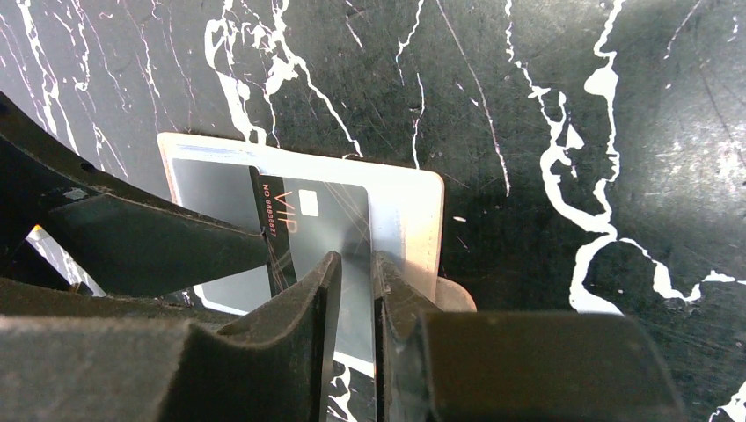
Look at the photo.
distance left right from fingers to the card holder at 414,221 in inches? No need to be exact. Reply in plain English.
=> 1 inch right, roughly.
Suppose you drive the end effector forward by 0.3 inches. Would you still come up short of the black VIP card at 304,224? Return a boolean.
=> True
Should the hand be moved left or right to match up with the black VIP card at 304,224? Reply in plain English.
=> My answer: left.
